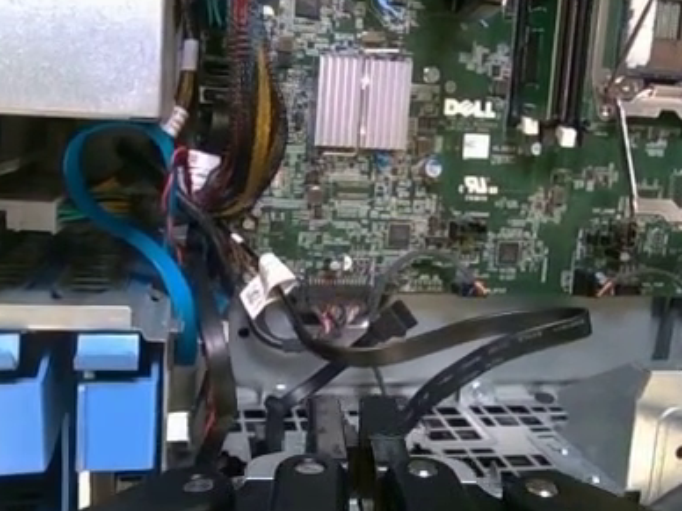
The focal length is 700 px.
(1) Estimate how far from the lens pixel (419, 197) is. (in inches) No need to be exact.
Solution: Around 13in.
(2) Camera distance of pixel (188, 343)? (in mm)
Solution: Pixel (188, 343) sits about 238mm away.
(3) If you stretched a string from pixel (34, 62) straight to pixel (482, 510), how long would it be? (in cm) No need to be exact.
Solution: The distance is about 14cm.
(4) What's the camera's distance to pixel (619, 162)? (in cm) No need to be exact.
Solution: 36cm from the camera.
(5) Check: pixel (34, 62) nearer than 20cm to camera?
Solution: yes
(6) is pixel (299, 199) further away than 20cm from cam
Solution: yes
